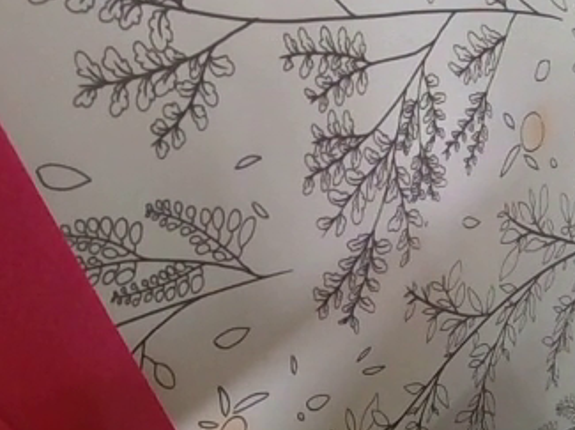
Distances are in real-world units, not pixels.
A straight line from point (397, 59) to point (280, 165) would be 3.2 cm long.
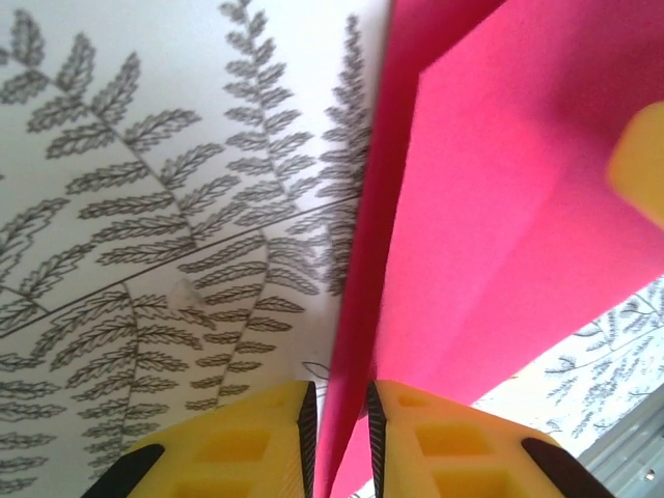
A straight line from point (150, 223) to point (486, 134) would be 7.0 cm long.
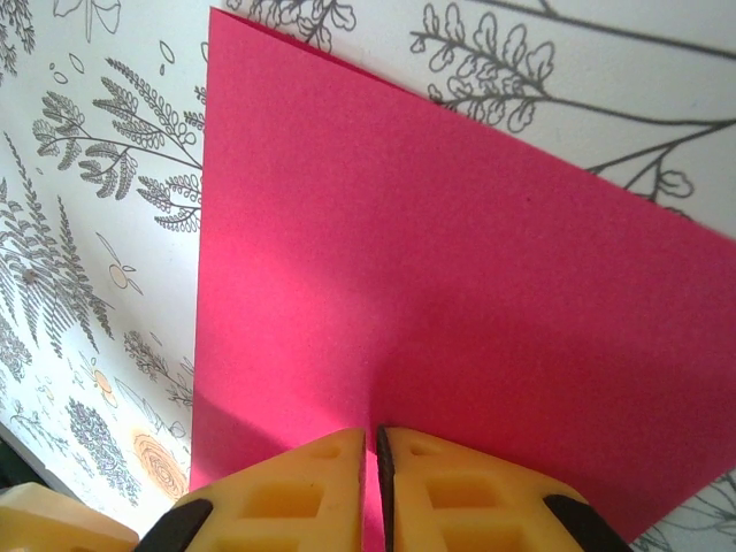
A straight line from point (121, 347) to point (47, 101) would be 7.9 cm long.
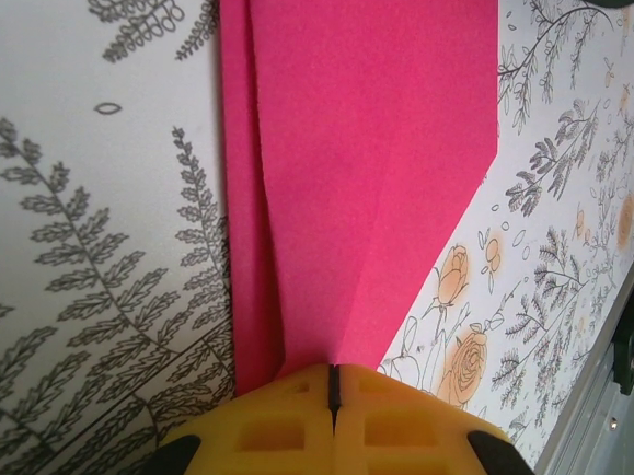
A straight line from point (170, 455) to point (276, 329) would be 2.8 cm long.
